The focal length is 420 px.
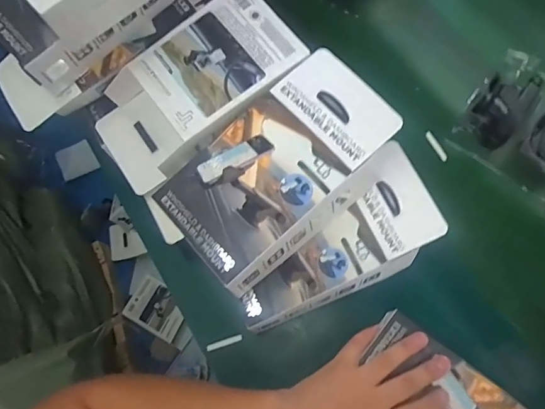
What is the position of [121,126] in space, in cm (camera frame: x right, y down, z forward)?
(-19.7, -10.2, 54.6)

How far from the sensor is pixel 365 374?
424mm

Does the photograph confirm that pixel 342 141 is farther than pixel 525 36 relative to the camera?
No

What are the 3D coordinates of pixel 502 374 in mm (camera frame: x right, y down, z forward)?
(269, 198, 488)

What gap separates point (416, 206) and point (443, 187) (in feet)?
0.377

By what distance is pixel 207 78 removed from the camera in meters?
0.473

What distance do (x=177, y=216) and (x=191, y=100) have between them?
13.0cm

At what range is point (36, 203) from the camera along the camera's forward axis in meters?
1.113

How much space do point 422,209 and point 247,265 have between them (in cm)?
22.1

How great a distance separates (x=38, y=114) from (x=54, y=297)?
687mm

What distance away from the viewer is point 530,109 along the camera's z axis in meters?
0.542

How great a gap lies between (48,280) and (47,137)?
55.1 centimetres

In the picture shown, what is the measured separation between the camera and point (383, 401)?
412mm

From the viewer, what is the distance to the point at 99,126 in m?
0.557

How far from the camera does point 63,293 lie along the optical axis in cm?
103.6

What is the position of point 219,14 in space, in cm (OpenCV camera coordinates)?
(-6.2, -22.5, 49.5)

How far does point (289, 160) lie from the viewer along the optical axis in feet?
1.438

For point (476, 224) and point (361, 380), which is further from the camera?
point (476, 224)

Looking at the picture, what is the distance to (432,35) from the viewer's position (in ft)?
2.292

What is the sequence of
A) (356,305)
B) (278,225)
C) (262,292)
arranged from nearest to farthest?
(278,225) → (262,292) → (356,305)

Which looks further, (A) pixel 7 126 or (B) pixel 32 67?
(A) pixel 7 126

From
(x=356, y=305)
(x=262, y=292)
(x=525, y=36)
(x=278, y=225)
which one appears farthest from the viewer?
(x=525, y=36)

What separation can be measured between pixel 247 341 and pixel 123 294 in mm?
845
